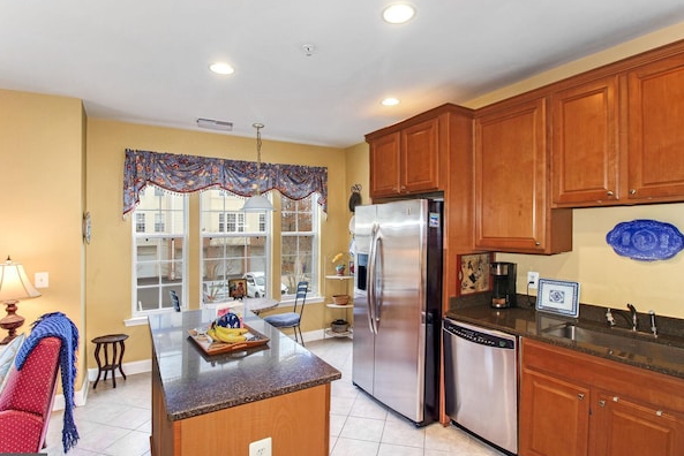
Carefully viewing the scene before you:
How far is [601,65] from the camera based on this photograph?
248cm

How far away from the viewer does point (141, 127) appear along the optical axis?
396cm

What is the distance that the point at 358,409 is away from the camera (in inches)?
127

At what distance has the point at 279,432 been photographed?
1.55 m

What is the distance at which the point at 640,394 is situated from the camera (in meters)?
1.87

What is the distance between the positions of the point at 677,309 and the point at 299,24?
2.71 meters

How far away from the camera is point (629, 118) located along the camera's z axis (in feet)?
7.02

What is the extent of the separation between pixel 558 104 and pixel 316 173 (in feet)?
10.0

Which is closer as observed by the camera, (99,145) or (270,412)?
(270,412)

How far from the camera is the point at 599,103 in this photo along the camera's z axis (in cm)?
227

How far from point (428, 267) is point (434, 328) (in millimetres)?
494

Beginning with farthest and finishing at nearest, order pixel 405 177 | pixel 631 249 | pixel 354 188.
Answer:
pixel 354 188 > pixel 405 177 > pixel 631 249

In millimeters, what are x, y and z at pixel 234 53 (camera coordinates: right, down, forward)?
(-690, -1122, 2433)

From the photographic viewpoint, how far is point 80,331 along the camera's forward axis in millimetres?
3334

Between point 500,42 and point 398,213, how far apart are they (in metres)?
1.34

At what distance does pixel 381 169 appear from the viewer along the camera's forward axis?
3.52 m

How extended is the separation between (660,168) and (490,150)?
1.06 m

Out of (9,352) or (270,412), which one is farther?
(9,352)

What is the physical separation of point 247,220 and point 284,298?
112 centimetres

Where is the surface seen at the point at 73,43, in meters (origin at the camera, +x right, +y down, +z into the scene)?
(-1.63, -1.12, 2.28)

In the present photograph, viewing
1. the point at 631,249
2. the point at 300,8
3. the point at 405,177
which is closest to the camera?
the point at 300,8

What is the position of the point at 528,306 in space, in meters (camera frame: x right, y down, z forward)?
(1.47, 0.62, 2.98)
